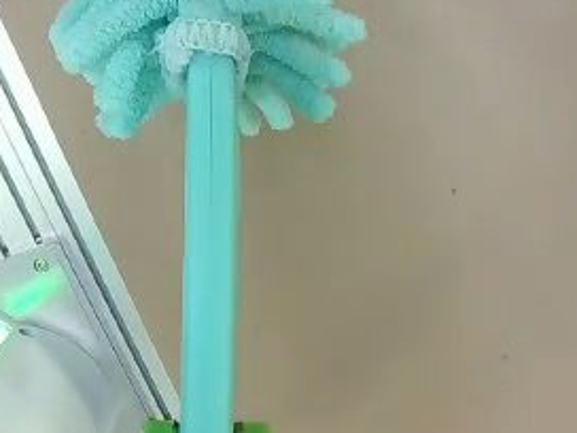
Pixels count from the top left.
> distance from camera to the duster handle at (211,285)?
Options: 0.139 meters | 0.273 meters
0.139 meters
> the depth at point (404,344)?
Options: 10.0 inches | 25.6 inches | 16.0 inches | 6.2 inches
16.0 inches
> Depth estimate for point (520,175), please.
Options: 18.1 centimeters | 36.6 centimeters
36.6 centimeters
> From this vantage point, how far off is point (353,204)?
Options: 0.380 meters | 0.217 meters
0.380 meters
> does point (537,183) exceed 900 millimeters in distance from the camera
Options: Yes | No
No
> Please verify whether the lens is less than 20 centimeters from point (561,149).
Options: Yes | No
No
